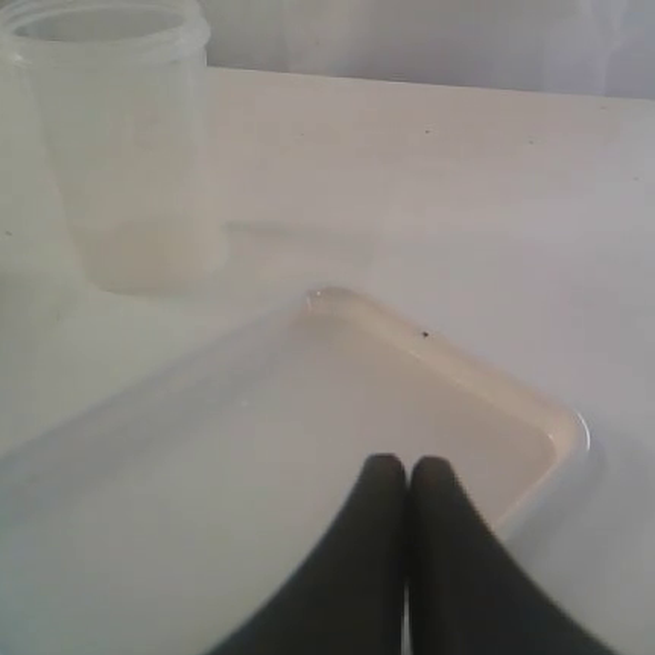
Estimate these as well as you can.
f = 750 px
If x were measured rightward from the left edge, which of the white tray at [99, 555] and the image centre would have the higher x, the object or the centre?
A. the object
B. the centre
B
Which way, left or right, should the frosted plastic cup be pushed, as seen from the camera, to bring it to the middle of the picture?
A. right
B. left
A
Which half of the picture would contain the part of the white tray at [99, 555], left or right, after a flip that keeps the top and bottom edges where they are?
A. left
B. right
B
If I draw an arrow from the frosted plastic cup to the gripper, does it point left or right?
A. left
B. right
B
